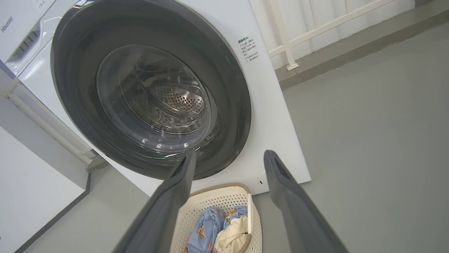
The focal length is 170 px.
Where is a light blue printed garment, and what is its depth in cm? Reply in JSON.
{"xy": [211, 220], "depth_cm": 55.9}
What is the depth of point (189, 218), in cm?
61.0
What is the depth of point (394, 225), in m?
0.383
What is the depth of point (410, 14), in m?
0.989
